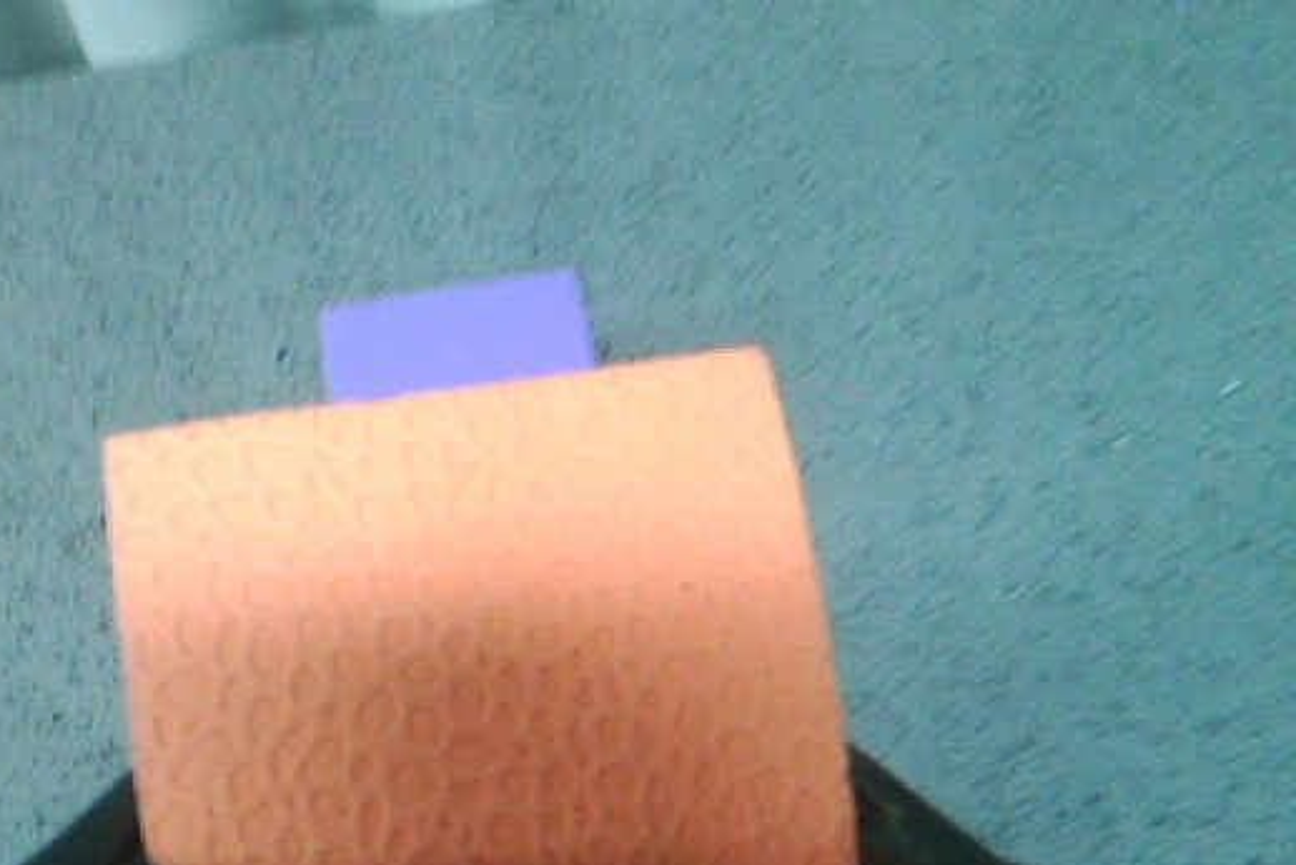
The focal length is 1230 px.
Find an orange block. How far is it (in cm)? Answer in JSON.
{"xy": [490, 720], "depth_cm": 9.5}
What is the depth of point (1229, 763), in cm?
27.6
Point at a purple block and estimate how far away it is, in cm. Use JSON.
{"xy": [512, 327], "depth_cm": 27.6}
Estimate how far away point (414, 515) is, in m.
0.097
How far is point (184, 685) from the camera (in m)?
0.093
